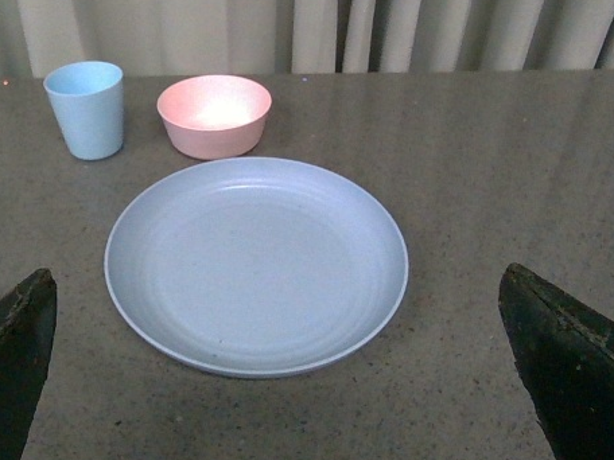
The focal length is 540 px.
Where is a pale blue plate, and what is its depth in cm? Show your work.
Pixel: (256, 262)
Opposite edges: (104, 266), (410, 266)
Size in pixels = 410 − 104 = 306 px
True size ≈ 21.9 cm
Distance = focal length × true size ÷ size in pixels = 540 × 21.9 ÷ 306 = 38.6 cm
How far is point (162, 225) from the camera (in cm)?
44.7
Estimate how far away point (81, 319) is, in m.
0.384
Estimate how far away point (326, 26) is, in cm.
68.1
